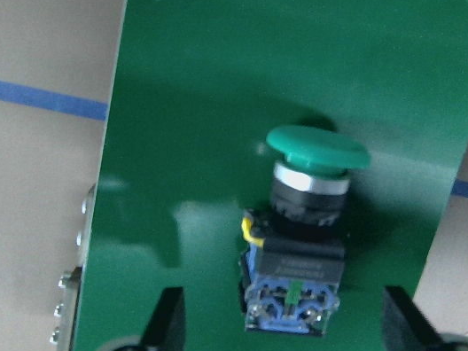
Report the longest visible dimension of the green-capped button at (315, 151). Report lengths in centimeters. Reply in plain English.
Answer: Around 4.2 centimeters long.
In this picture, how far from the camera is the green-capped button at (315, 151)? Report lengths in centimeters. Reply in plain English.
Answer: Somewhere near 15.2 centimeters.
